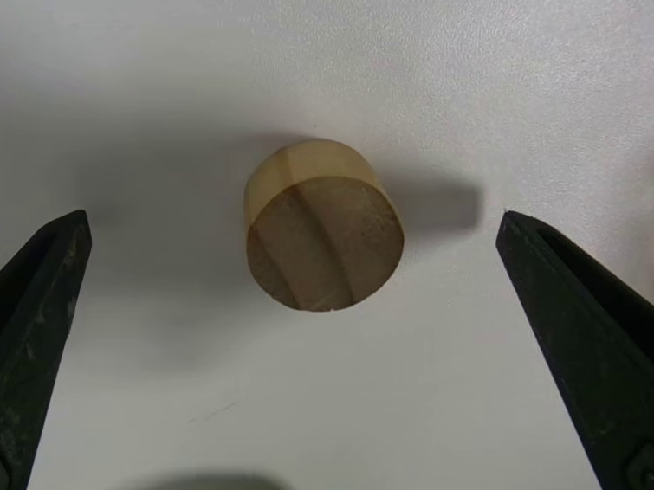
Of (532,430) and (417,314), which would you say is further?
(532,430)

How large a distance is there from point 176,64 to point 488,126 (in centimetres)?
7.0

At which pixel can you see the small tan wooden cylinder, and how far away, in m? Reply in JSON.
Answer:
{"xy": [323, 228], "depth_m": 0.113}

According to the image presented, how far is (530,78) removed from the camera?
126mm

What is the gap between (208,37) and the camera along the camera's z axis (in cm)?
11.1

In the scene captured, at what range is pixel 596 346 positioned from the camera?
95 mm

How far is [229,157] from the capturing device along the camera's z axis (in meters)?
0.124

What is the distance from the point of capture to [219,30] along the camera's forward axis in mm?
110

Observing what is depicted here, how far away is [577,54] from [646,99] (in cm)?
2.1

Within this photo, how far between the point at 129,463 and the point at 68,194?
91 mm

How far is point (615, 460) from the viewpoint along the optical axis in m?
0.092

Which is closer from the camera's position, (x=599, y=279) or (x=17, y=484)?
(x=17, y=484)

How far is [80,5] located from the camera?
0.103 meters

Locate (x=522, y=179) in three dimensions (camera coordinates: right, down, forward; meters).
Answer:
(0.045, -0.015, 0.138)

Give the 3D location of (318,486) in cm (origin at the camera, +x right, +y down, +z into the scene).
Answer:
(-0.3, 7.9, 18.3)

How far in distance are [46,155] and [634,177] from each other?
0.449ft

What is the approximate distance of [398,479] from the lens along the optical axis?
0.611 feet

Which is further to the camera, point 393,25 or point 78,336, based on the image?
point 78,336
